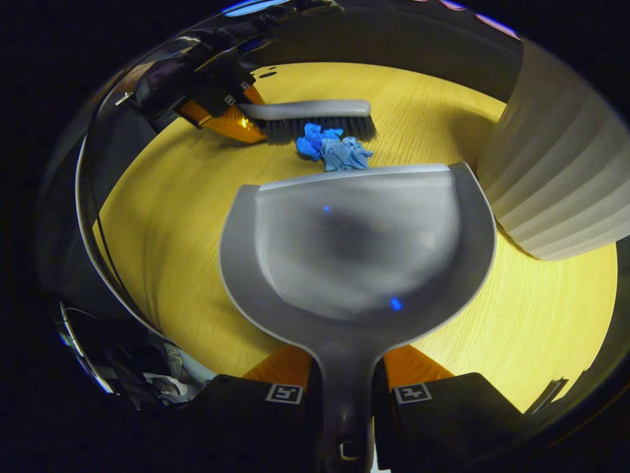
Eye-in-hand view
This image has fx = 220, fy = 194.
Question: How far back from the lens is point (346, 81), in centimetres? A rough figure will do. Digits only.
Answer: 32

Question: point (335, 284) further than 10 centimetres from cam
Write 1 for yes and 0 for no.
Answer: 1

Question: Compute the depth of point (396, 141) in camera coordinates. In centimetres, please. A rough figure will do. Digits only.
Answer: 22

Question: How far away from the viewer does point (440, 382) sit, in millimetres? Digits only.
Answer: 57

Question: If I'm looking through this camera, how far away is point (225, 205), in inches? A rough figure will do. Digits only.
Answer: 9

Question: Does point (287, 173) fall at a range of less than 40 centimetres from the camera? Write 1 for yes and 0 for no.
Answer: 1

